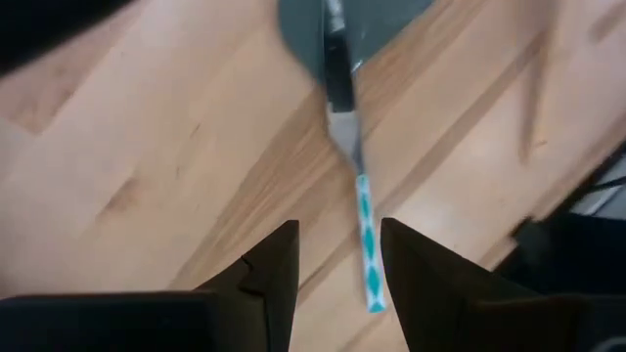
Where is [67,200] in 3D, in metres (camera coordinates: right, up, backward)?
(-0.132, -0.012, -0.166)

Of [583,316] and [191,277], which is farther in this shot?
[191,277]

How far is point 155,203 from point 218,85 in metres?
0.08

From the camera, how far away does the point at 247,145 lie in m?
0.18

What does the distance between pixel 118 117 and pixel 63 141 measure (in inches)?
1.14

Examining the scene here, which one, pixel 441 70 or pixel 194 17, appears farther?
pixel 441 70

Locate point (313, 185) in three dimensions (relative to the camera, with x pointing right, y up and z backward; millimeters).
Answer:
(-1, -4, -204)

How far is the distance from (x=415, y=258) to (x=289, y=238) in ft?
0.11

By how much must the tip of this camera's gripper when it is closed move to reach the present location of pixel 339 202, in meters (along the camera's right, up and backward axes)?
(0.007, 0.003, -0.104)

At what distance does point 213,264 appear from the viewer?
20.3 cm

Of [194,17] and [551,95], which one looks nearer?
[194,17]

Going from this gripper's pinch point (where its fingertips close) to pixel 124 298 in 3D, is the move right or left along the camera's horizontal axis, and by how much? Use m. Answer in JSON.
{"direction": "left", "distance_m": 0.032}

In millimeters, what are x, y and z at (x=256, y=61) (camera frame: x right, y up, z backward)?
(-31, 63, -169)

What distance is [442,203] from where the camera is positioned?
240mm

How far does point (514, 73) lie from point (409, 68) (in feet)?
0.27

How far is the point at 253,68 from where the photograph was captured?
17.0 cm

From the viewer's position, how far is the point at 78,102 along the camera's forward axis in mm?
153

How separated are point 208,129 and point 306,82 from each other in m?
0.06

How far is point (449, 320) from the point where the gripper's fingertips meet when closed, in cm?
5.0

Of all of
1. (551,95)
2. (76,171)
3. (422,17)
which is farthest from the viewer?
(551,95)

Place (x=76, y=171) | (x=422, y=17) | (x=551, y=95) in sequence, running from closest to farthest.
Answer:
(x=76, y=171) → (x=422, y=17) → (x=551, y=95)

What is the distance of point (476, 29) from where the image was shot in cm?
19.9

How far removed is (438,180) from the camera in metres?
0.23

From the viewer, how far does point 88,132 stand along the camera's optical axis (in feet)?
0.52

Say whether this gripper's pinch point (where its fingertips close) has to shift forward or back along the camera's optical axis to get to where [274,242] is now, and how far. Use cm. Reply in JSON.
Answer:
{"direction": "back", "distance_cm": 2.6}

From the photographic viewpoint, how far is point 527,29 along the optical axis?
8.24 inches

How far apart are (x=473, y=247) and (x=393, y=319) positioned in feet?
0.30
